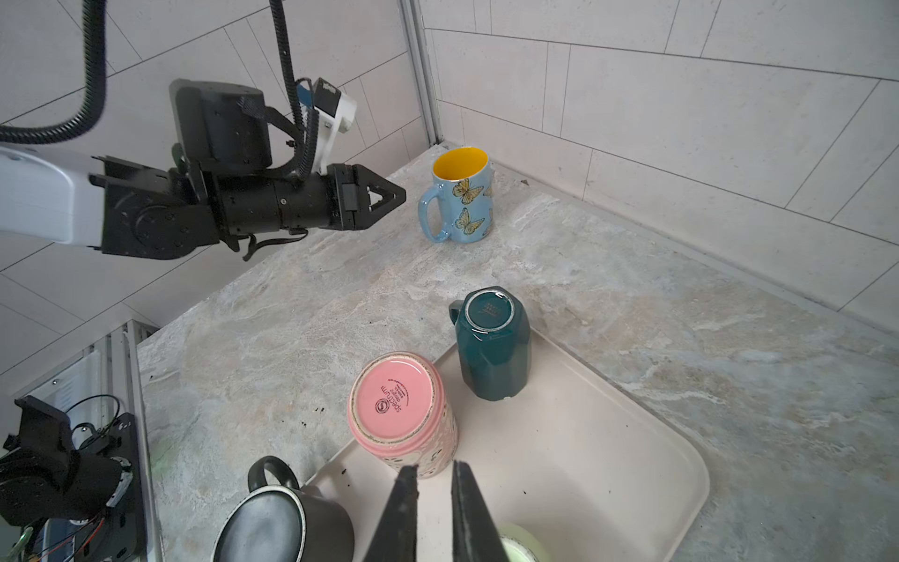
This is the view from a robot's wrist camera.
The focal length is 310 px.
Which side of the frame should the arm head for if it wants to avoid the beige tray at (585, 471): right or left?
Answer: Left.
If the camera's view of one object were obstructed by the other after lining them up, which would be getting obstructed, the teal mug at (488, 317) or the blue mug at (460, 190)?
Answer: The blue mug.
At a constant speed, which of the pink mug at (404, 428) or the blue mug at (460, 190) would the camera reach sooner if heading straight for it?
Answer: The pink mug.
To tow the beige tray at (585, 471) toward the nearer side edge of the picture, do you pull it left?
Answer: No.
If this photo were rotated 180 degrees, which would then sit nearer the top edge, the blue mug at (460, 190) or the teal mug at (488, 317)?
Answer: The teal mug.
